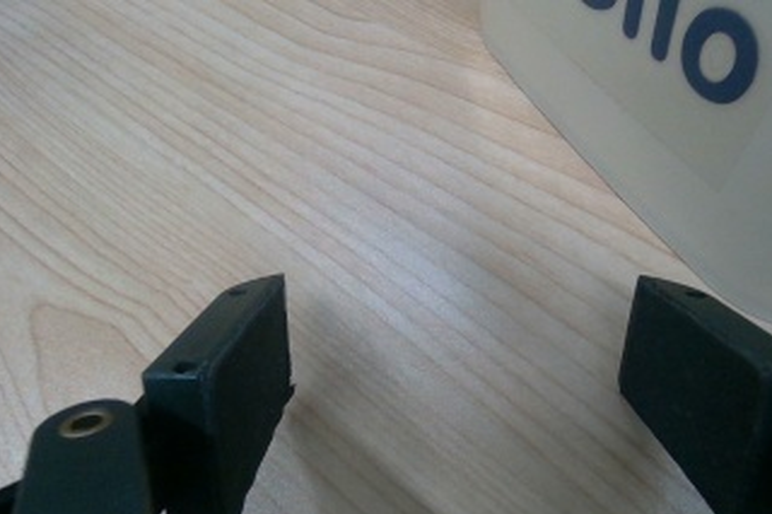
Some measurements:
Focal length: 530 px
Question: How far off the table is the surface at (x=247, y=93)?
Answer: about 0 millimetres

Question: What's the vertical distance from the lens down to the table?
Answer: about 104 millimetres

